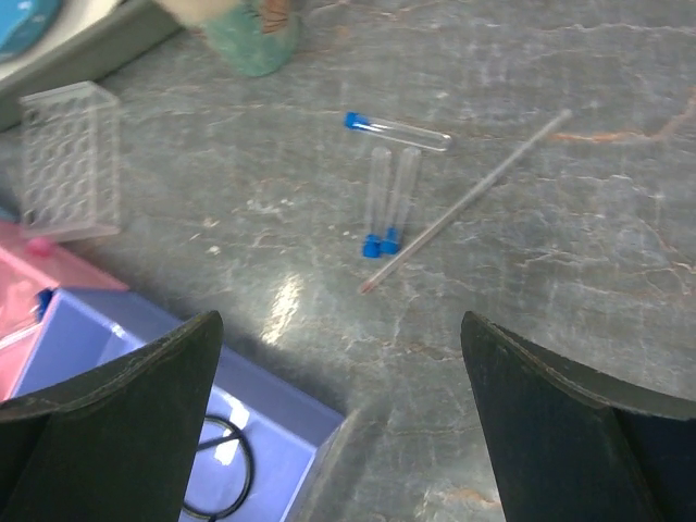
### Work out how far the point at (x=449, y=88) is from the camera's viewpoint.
33.2 cm.

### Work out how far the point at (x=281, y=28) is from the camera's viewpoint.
33.2 cm.

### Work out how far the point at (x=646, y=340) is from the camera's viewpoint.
28.3 cm.

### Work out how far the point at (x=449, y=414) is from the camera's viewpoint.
30.8 cm.

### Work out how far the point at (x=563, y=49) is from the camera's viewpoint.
31.4 cm.

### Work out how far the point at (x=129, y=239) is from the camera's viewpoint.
38.8 cm.

